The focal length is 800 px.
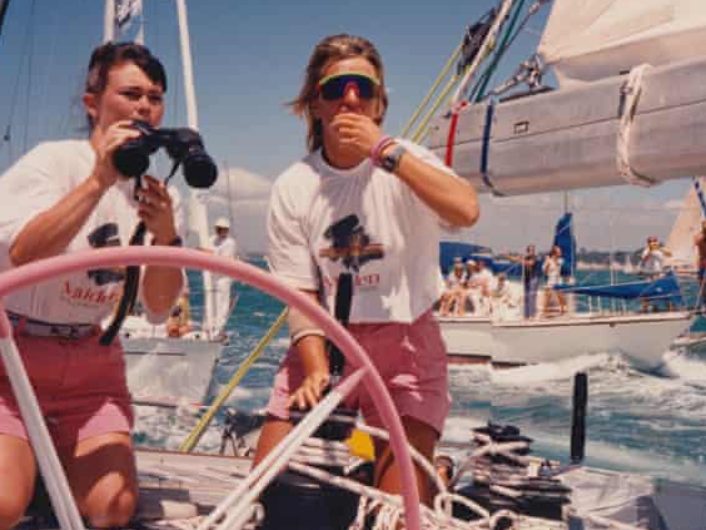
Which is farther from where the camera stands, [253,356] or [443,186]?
[253,356]

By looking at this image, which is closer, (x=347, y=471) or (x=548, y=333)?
(x=347, y=471)

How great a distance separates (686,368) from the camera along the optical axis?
18540 millimetres

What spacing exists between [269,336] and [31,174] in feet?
7.25

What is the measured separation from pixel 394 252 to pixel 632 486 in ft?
5.98

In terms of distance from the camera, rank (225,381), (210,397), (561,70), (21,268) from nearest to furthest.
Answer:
(21,268)
(561,70)
(210,397)
(225,381)

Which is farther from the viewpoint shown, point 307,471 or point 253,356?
point 253,356

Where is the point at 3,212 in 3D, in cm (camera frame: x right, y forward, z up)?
(-78, 187, 12)

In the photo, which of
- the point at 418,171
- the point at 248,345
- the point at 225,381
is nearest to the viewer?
the point at 418,171

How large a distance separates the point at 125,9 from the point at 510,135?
12979 mm

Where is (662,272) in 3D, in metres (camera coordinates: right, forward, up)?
(7.71, 19.26, -0.19)

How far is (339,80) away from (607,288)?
17.2 meters

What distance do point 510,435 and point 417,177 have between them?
107 cm

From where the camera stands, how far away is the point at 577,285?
2016 centimetres

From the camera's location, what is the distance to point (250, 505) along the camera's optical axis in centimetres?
134

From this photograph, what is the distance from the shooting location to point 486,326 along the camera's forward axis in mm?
17954

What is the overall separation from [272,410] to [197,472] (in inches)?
31.5

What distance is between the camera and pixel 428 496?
2.10 metres

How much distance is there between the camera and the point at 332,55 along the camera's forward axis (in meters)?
2.13

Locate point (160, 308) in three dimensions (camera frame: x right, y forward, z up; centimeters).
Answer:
(-51, 218, -12)

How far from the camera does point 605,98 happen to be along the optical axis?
2.46 metres

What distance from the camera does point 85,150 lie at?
85.2 inches

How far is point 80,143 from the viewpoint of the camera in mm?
2184
